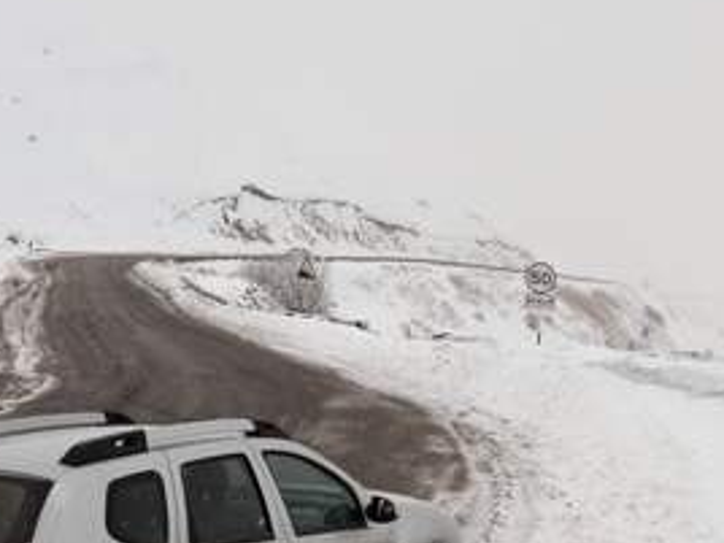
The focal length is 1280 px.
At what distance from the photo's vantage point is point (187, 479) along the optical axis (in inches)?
262

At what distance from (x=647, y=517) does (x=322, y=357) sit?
1495 centimetres

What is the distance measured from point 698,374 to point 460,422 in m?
5.66

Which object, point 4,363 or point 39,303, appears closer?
point 4,363

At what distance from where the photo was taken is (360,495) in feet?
25.9

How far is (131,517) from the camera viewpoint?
6.25 metres

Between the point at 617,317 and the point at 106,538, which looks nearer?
the point at 106,538

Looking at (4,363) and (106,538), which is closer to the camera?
(106,538)

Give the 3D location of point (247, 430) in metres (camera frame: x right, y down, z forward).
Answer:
(-0.65, 0.91, 7.26)

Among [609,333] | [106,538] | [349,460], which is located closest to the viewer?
[106,538]

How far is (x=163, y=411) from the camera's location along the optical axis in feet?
61.4

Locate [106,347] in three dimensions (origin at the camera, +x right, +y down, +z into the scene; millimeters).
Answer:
(-5387, 1613, 27291)

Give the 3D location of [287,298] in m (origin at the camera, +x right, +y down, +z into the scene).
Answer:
(-2.75, 1.02, 47.79)

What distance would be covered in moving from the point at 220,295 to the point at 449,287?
21.8 meters

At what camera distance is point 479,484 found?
14.4m

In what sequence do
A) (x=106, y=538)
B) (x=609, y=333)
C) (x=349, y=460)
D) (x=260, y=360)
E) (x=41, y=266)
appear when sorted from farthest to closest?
(x=609, y=333) > (x=41, y=266) > (x=260, y=360) > (x=349, y=460) > (x=106, y=538)

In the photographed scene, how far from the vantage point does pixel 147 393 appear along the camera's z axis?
2074 centimetres

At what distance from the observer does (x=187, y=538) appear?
644 centimetres

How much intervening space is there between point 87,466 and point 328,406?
545 inches

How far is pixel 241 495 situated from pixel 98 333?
77.1 ft

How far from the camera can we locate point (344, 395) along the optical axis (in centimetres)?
2135

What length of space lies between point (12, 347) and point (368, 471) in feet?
44.8

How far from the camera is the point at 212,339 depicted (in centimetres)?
2978
